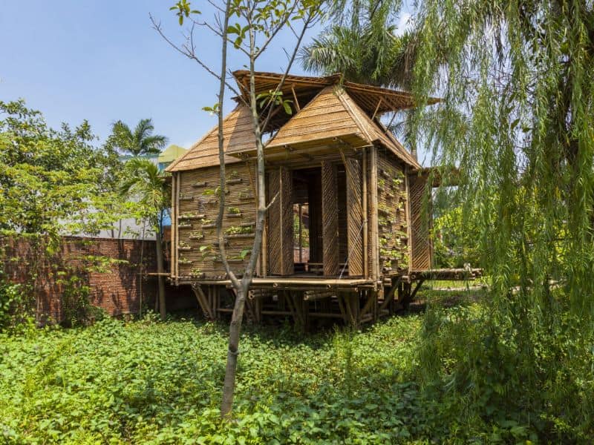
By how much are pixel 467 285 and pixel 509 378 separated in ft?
3.12

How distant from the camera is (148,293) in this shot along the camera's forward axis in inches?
453

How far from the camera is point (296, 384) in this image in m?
5.41

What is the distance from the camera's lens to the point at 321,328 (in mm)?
9445

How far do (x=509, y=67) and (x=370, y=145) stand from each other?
4422mm

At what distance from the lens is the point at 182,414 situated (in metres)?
4.43

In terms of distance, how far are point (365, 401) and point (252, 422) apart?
141 cm

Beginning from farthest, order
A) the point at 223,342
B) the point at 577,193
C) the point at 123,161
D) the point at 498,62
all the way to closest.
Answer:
the point at 123,161, the point at 223,342, the point at 498,62, the point at 577,193

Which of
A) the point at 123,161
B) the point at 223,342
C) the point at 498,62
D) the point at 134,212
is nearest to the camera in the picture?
the point at 498,62

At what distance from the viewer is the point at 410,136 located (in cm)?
425

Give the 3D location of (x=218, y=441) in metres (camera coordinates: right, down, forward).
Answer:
(-0.67, 1.88, 3.57)

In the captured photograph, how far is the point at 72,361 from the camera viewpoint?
6.29 metres

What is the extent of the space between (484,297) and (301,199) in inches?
375

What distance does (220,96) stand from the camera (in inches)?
171

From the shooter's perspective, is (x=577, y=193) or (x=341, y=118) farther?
(x=341, y=118)

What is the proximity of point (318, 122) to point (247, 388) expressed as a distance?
5.54m

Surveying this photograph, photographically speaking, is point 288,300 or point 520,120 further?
point 288,300

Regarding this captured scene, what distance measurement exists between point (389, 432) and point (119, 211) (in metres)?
8.72

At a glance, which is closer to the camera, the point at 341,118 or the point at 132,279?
the point at 341,118

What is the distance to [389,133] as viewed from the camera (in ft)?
34.0

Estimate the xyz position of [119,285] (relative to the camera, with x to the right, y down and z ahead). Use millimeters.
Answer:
(-4585, 1618, 10750)

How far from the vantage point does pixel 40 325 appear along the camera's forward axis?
8.80 meters

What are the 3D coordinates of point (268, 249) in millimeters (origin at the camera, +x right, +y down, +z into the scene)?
(-642, 609, 9367)
